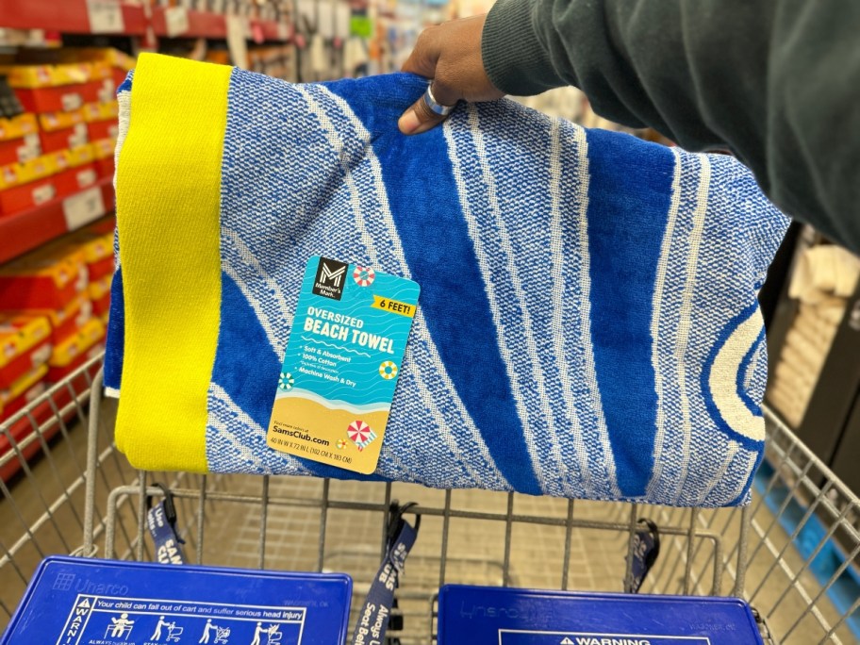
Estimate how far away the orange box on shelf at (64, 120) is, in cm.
139.4
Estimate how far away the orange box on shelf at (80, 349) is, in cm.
157.1
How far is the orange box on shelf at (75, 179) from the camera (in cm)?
150.3
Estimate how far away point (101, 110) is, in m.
1.553
